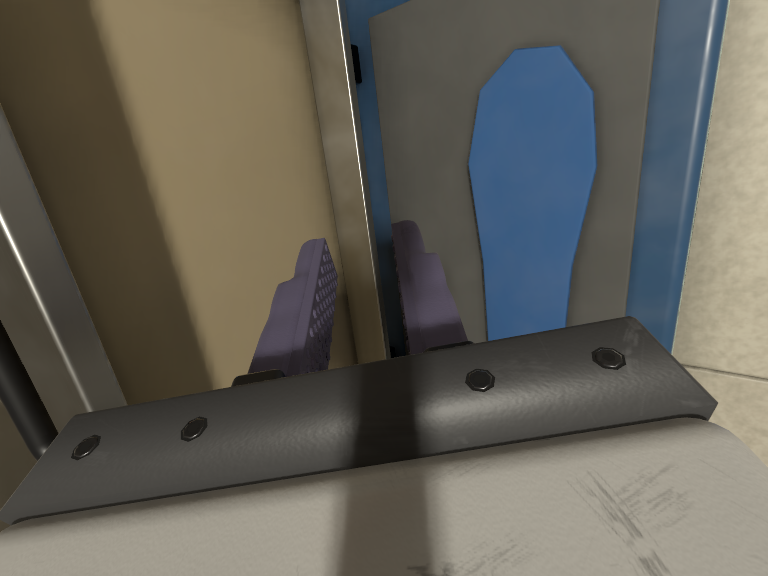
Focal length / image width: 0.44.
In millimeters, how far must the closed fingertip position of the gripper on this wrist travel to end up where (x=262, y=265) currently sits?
117

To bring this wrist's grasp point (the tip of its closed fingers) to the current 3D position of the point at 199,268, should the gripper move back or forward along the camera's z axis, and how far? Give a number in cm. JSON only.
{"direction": "forward", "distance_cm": 4.7}

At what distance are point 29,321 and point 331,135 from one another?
0.773ft

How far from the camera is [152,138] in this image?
0.173 m

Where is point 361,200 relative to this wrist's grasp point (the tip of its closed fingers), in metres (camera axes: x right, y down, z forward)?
(-0.010, -0.058, 0.152)

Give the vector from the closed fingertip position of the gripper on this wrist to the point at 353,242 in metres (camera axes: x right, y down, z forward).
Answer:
(-0.019, -0.025, 0.169)

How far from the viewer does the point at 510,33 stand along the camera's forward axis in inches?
9.61

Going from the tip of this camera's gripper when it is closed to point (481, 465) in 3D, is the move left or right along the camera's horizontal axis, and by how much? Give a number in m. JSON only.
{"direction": "right", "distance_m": 0.022}

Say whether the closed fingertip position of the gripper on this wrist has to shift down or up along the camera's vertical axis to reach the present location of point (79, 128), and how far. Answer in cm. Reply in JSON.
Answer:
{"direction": "up", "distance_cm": 4.9}

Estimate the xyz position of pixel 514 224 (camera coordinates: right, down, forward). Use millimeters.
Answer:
(101, -49, 277)

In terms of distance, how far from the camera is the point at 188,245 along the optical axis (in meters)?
0.192

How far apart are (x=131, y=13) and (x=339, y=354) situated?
0.266 meters

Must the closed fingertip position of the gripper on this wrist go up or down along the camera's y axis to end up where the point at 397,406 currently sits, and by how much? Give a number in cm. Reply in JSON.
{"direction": "down", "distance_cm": 3.5}

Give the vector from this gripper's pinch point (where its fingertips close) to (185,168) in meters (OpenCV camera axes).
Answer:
(-0.096, -0.047, 0.037)

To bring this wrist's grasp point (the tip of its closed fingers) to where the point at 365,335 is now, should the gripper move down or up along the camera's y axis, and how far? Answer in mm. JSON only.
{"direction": "down", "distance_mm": 63}

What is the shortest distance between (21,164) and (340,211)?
0.223 metres

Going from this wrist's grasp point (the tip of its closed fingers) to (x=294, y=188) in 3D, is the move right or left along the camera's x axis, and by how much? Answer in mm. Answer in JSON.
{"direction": "left", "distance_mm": 59}

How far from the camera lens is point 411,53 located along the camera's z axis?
287 mm

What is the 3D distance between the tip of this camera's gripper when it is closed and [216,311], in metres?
0.110

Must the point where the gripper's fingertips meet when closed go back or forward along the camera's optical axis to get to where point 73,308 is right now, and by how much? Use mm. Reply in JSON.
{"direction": "back", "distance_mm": 34}
